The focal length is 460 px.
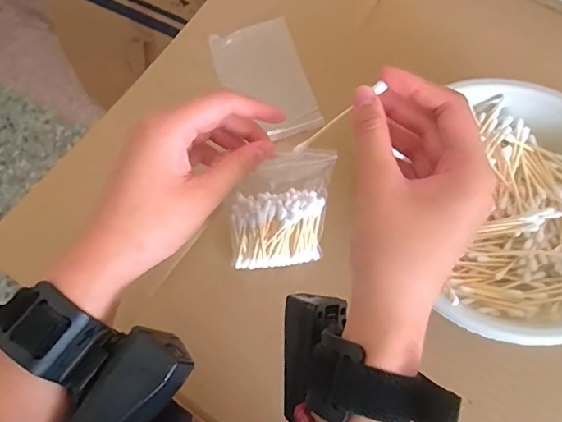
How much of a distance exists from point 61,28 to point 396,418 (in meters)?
1.11

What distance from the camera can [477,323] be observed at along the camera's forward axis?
29.2 centimetres

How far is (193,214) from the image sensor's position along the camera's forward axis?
9.95 inches

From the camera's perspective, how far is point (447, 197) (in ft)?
0.69

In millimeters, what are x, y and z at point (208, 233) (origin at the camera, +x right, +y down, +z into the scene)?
(-60, 19, 384)

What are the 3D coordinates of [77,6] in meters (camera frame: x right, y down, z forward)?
(-0.448, -0.451, 1.019)

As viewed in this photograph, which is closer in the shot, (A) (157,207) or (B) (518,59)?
(A) (157,207)

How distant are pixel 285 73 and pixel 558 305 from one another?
31.0 cm

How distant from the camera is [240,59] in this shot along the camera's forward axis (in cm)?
45.2

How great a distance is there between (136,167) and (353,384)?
0.15m

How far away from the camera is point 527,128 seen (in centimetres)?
36.4

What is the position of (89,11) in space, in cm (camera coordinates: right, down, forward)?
(-41.0, -42.5, 98.8)

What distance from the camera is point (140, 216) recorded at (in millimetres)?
239

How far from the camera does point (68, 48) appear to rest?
101.0cm

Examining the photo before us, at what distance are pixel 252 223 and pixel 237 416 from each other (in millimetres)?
138

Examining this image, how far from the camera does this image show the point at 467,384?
33.2cm

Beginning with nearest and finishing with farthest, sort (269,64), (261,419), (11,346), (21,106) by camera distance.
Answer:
1. (11,346)
2. (261,419)
3. (269,64)
4. (21,106)

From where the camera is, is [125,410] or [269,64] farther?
[269,64]

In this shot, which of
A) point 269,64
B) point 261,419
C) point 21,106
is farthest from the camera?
point 21,106

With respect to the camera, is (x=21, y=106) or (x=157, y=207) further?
(x=21, y=106)

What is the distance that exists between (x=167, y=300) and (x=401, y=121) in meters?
0.22

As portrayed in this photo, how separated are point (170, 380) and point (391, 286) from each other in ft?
0.38

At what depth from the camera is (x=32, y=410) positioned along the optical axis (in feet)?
0.74
